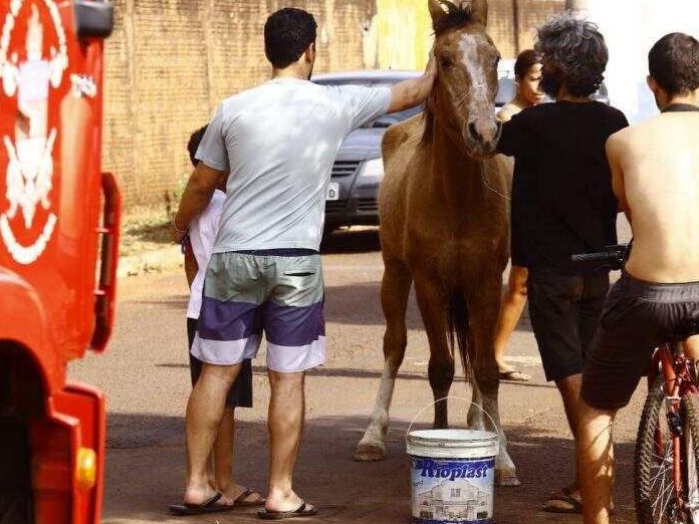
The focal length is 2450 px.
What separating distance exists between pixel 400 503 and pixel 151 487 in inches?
50.5

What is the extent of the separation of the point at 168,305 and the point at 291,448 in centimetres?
1045

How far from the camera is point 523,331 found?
18924 millimetres

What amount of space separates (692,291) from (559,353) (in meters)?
1.92

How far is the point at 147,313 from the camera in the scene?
20224mm

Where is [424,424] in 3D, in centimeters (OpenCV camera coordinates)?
(43, 92, 1394)

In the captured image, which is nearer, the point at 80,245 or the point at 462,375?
the point at 80,245

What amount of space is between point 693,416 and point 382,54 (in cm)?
3709

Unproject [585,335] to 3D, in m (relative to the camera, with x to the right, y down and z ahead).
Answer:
(1.00, 0.31, 10.35)

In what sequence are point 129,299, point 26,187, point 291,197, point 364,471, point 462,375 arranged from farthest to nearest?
point 129,299 > point 462,375 > point 364,471 > point 291,197 > point 26,187

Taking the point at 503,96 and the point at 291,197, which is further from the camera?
the point at 503,96

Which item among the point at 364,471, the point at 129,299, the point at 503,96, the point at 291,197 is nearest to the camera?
the point at 291,197

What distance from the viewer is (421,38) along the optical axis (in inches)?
1901

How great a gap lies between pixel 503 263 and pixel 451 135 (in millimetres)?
1057

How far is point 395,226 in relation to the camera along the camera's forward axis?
13.1 m

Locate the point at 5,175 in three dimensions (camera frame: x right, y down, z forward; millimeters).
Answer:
(-837, -211, 5970)

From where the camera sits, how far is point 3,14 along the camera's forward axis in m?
5.96

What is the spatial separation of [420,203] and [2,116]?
6.27 m

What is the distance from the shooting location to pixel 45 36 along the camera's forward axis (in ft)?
20.8

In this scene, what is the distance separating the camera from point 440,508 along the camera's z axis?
1030cm

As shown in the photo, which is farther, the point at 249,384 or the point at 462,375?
the point at 462,375

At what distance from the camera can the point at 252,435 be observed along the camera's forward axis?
13524mm

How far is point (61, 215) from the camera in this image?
6.55m
